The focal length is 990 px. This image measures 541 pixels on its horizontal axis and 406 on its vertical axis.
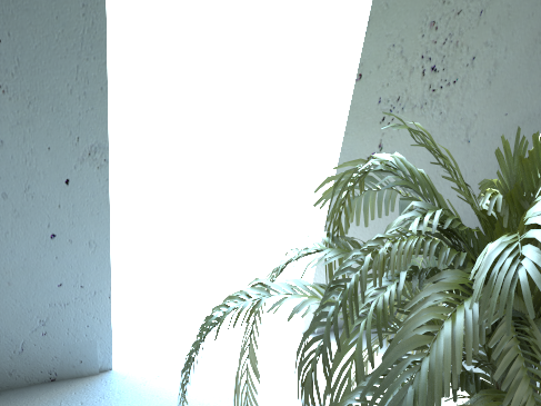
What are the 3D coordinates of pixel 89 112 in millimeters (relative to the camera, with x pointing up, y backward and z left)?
(224, -2423, 450)

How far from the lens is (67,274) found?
2.83 m

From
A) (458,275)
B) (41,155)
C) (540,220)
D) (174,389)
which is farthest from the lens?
(174,389)

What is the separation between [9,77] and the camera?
227 cm

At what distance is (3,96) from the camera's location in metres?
2.30

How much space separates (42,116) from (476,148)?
1.32m

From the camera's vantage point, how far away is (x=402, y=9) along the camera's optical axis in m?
2.50

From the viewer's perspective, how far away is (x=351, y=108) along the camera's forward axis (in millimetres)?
2702

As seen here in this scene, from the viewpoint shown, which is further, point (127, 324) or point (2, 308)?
point (127, 324)

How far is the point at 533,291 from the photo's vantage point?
6.30ft

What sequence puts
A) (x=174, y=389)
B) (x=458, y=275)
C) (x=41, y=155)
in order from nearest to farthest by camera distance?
(x=458, y=275)
(x=41, y=155)
(x=174, y=389)

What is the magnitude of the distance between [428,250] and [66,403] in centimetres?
161

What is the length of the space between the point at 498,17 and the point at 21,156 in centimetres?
129

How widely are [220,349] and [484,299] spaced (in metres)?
1.94

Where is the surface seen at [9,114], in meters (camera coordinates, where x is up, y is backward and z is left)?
(0.22, -2.35, 0.63)

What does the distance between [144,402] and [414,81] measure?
4.01ft

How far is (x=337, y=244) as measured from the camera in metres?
1.99

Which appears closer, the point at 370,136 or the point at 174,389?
the point at 370,136

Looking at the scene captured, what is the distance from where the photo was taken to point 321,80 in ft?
9.41

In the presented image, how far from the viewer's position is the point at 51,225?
266 centimetres

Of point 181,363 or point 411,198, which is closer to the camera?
point 411,198

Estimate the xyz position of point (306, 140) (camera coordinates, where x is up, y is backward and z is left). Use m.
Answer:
(0.19, -3.08, -0.11)

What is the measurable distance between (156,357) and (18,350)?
0.50m
